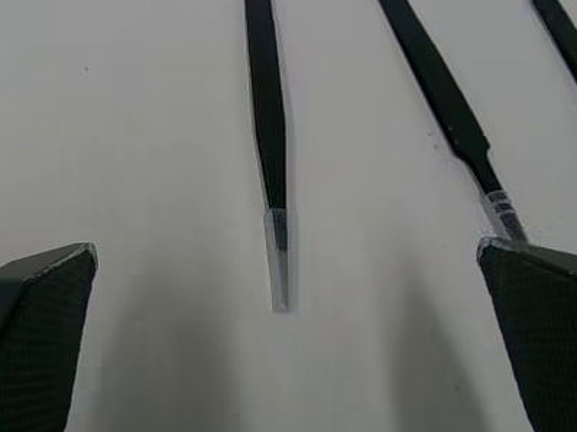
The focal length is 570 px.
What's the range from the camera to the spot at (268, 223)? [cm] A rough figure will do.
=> 14 cm
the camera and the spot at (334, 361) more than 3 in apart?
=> Yes
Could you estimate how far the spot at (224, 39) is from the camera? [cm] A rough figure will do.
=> 17 cm
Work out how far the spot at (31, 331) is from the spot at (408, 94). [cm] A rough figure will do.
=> 13 cm
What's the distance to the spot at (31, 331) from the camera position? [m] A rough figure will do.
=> 0.07 m
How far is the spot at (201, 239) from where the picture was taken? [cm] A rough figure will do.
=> 13 cm
